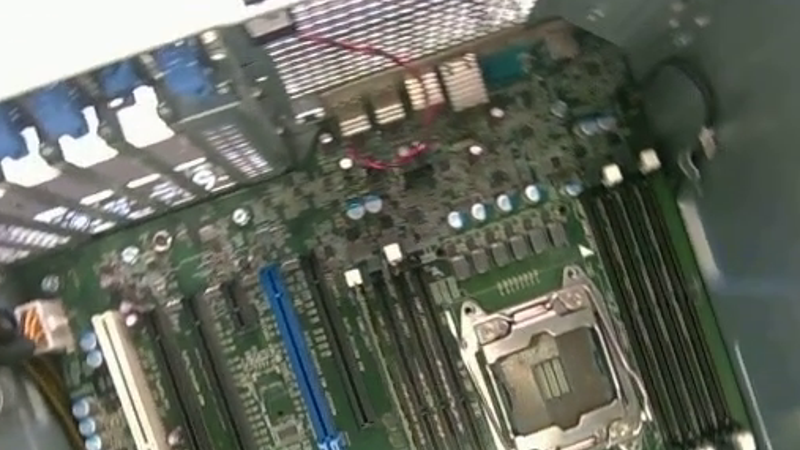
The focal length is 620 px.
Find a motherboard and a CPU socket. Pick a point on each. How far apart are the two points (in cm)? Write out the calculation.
Motherboard: pixel (452, 318), depth ≈ 31.7 cm
CPU socket: pixel (546, 362), depth ≈ 31.8 cm
Gap in the image plane ≈ 5.3 cm
Depth gap = 31.8 − 31.7 = 0.1 cm
Total distance = √(gap in the image plane² + depth gap²) = √(5.3² + 0.1²) = 5.3 cm
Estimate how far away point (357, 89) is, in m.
0.289
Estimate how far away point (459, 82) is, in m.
0.289
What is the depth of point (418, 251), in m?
0.317
